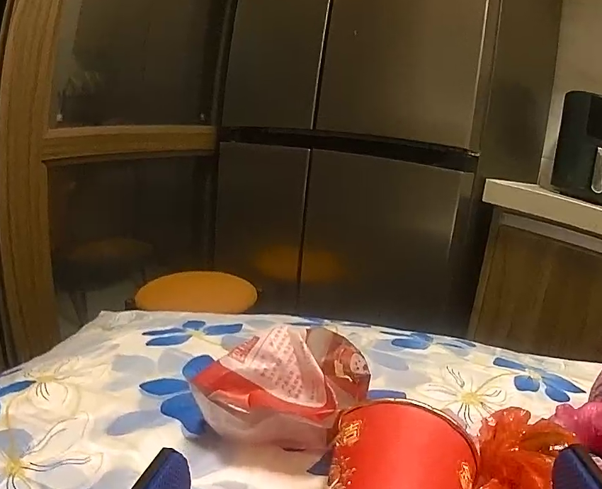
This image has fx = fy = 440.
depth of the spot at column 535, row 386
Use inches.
Estimated at 14 in.
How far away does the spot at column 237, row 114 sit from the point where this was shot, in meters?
It's roughly 1.14 m from the lens.
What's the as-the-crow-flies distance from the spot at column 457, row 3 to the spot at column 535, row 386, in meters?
0.71 m
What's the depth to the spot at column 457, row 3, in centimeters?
About 71 cm from the camera.
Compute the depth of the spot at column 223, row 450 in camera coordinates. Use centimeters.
Maybe 24 cm.
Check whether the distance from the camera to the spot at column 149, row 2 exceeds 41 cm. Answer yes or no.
yes
